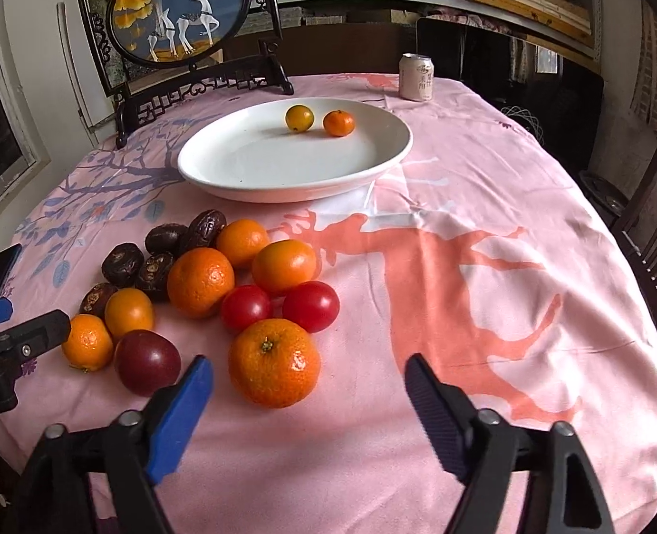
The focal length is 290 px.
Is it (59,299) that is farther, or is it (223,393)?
(59,299)

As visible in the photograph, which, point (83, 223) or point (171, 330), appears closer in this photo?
point (171, 330)

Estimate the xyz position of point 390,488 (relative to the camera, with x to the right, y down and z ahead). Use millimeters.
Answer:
(30, 99, 102)

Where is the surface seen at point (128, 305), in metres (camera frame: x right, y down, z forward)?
(-0.127, 0.023, 0.154)

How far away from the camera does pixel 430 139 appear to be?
338mm

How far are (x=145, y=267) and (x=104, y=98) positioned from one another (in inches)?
63.85

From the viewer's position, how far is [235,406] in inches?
5.42

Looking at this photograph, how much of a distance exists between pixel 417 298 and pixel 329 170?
0.536 ft

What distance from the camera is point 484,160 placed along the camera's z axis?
299 mm

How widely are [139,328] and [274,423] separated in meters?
0.10

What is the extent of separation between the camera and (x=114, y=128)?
3.855ft

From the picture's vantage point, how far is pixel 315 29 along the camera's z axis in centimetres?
92.9

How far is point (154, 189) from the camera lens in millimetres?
301

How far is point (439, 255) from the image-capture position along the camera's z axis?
20.1cm

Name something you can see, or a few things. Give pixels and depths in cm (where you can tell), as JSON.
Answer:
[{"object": "large orange", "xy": [272, 363], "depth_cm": 12.4}, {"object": "white oval plate", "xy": [227, 160], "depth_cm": 31.3}, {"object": "drink can", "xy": [417, 78], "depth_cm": 43.6}, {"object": "dark red plum", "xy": [148, 360], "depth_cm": 12.7}, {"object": "dark stand", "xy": [177, 18]}]

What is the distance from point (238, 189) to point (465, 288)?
0.18 meters

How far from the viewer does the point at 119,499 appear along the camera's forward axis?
0.112 feet

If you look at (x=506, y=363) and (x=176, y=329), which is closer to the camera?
(x=506, y=363)
